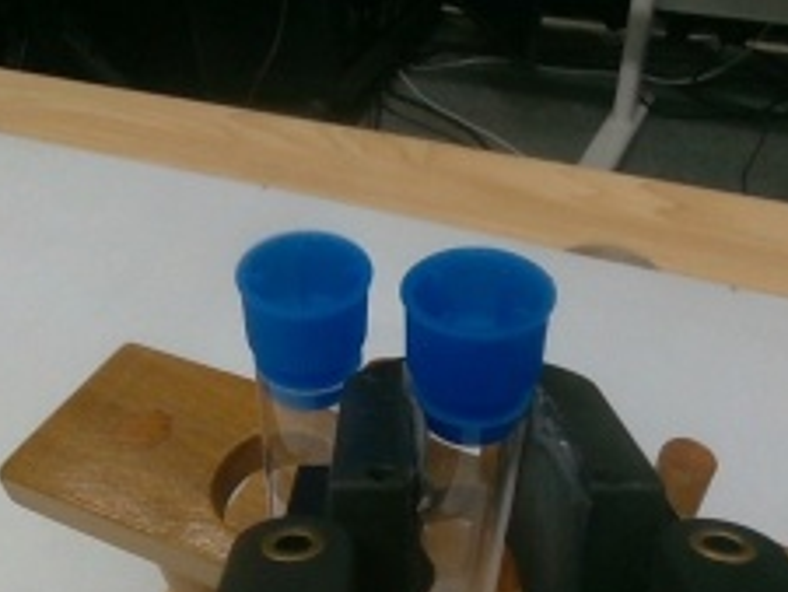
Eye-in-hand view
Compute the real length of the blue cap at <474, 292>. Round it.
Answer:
About 2 centimetres.
